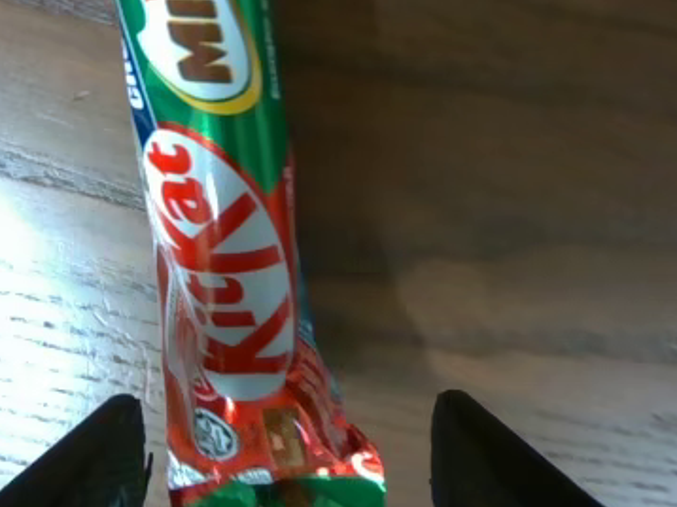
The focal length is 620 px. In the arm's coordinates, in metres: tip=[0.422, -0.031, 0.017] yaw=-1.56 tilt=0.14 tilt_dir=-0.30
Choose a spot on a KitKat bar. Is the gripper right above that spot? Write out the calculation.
KitKat bar: pixel (271, 453)
Spot straight below the gripper: (278, 439)
Gap right in the picture: about -0.001 m
Gap up in the picture: about -0.003 m
Picture right, in the arm's axes = (cos(yaw), sin(yaw)) = (cos(-1.56), sin(-1.56)) = (0.011, -1.000)
Picture up, in the arm's axes = (-sin(yaw), cos(yaw)) = (1.000, 0.011)
Move = gap right * picture right + gap up * picture up = -0.001 * (0.011, -1.000) + (-0.003) * (1.000, 0.011) = (-0.003, 0.001) m
Target = tip + move = (0.422, -0.031) + (-0.003, 0.001) = (0.419, -0.030) m
Length of the move = sqrt((-0.003)^2 + 0.001^2) = 0.003 m
Lined up (within 0.02 m)? 0.003 < 0.02, so yes
